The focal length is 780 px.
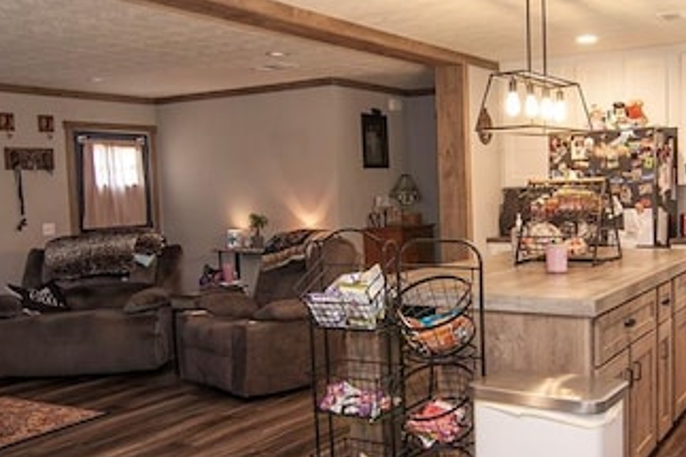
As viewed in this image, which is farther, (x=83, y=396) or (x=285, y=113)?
(x=285, y=113)

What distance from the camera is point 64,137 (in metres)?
8.33

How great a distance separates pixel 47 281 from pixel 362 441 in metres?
4.57

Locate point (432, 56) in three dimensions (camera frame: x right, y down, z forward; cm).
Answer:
(69, -131, 599)

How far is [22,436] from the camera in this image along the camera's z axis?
4769 mm

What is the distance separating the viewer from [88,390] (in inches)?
230

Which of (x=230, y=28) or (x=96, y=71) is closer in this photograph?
(x=230, y=28)

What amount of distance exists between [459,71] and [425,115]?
7.97ft

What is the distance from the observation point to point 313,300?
3049 mm

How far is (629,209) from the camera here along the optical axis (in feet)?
18.6

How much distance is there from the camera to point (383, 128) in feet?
28.0

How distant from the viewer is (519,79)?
153 inches

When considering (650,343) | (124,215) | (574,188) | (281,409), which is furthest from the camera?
(124,215)

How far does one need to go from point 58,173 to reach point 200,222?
154 centimetres

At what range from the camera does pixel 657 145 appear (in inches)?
229

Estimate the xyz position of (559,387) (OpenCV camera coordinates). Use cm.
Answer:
(71, 52, 247)

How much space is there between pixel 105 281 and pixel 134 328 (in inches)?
47.5

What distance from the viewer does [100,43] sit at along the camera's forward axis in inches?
229

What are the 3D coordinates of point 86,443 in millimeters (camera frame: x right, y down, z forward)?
(-1410, 1201, 4593)

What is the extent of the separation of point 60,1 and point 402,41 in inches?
86.0

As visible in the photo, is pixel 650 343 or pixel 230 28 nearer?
pixel 650 343

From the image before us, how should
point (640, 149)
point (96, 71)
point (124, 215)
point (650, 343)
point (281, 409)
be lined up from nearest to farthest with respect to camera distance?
point (650, 343), point (281, 409), point (640, 149), point (96, 71), point (124, 215)

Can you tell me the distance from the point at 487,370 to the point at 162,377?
3543mm
